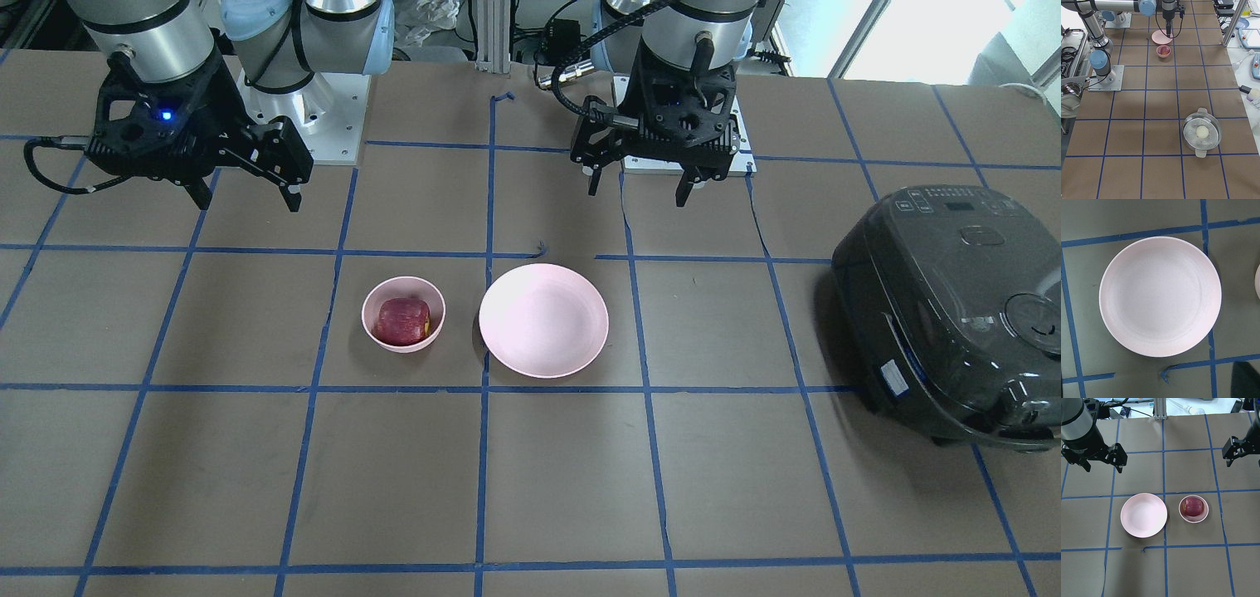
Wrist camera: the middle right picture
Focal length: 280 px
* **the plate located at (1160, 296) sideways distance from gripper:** Right 1.6 in
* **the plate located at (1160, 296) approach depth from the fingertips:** 12.7 in
